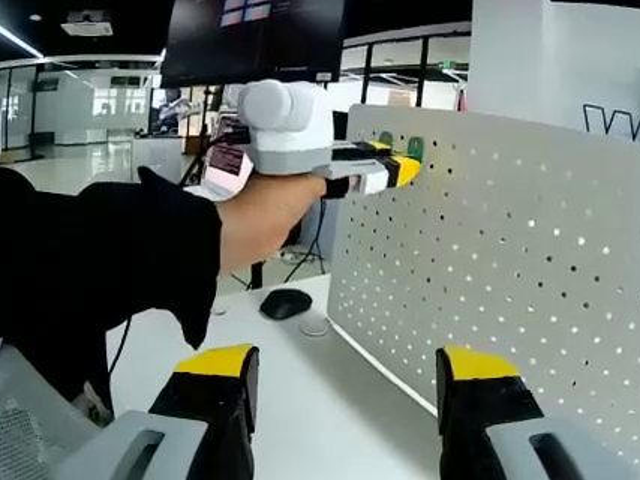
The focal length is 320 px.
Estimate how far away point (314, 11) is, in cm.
54.1
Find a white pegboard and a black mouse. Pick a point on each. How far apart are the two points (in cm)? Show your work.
White pegboard: at (495, 240), depth ≈ 28.1 cm
Black mouse: at (285, 303), depth ≈ 55.0 cm
Difference in the image plane ≈ 29.3 cm
Depth difference = 55.0 - 28.1 = 26.9 cm
Total distance = √(difference in the image plane² + depth difference²) = √(29.3² + 26.9²) = 39.8 cm
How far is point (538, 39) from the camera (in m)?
2.085
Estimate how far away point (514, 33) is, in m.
2.252
